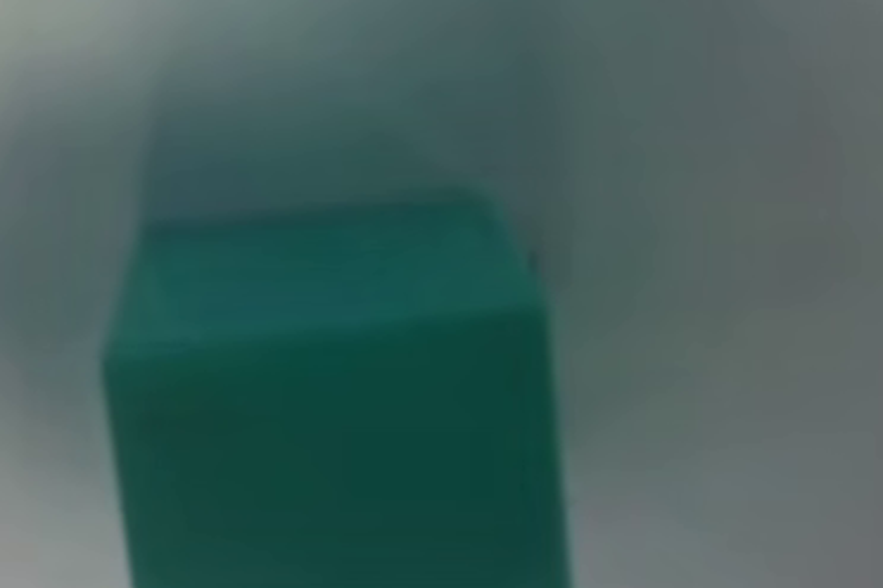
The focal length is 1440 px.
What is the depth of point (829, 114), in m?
0.15
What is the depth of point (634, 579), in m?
0.16
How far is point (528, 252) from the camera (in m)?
0.15
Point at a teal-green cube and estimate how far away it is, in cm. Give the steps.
Location: (328, 382)
Endpoints: (122, 491), (557, 445)
Size in the image = sqrt((557 - 122)^2 + (491 - 445)^2) = 437 px
Physical size: about 3.6 cm
Distance = focal length * physical size / size in the image = 1440 * 3.6 / 437 = 11.9 cm
